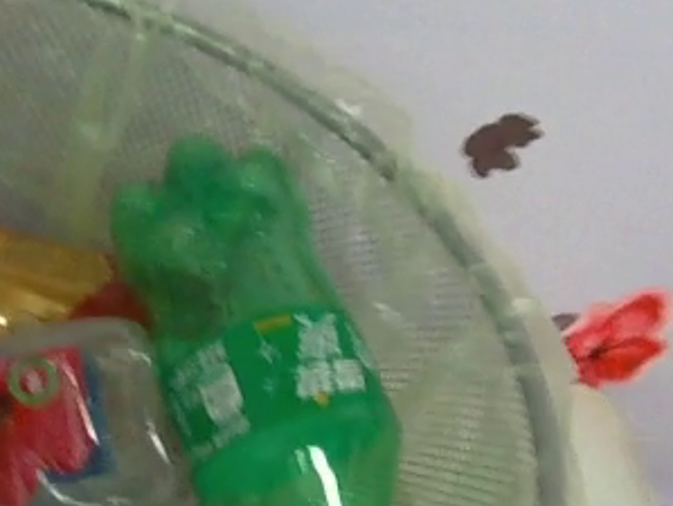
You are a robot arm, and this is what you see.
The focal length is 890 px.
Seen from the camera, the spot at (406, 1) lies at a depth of 41.2cm.
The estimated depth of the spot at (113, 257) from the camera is 30.4cm.
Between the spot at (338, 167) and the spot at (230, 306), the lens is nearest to the spot at (230, 306).
